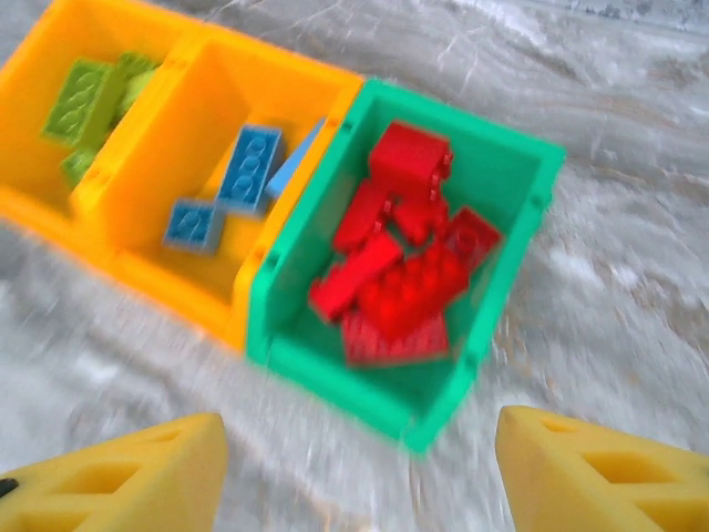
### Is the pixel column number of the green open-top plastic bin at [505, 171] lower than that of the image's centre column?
no

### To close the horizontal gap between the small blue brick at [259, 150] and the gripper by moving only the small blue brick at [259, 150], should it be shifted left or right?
right

